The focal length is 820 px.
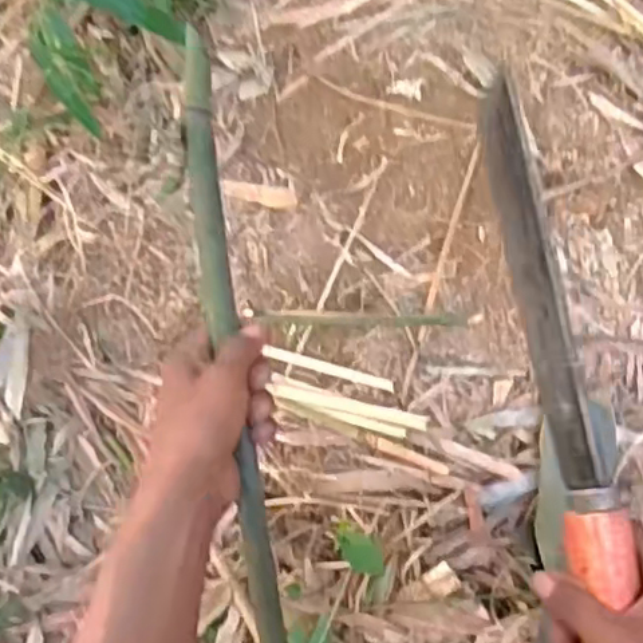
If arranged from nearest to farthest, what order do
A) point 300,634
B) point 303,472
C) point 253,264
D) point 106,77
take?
point 300,634, point 303,472, point 253,264, point 106,77

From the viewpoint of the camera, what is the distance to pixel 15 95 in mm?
1577

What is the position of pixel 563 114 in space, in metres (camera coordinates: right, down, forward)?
(0.369, -0.316, 1.241)

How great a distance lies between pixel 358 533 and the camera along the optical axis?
1037mm

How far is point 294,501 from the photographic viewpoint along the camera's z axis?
109.0 cm

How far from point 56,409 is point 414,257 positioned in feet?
1.889

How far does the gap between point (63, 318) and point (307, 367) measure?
38.3 centimetres

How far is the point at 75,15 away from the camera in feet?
5.239

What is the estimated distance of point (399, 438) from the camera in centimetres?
115.3

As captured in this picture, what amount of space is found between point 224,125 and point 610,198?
2.061ft

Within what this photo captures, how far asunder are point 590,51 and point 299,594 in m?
0.924

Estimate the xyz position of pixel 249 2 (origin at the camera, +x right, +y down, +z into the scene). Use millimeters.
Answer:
(-128, -576, 1497)

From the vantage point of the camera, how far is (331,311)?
1.215 metres

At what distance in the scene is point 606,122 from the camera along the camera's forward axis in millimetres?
1234

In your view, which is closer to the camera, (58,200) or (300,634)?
(300,634)

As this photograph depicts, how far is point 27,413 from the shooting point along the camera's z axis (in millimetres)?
1207

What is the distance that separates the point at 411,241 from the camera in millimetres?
1226

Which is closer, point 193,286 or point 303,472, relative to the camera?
point 303,472

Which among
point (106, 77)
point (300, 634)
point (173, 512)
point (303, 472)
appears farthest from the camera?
point (106, 77)

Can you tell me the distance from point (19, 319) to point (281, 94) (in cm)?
54.6

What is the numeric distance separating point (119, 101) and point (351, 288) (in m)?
0.546

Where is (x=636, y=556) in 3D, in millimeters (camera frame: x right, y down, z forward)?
(167, 124, 425)

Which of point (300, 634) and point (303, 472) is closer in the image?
point (300, 634)
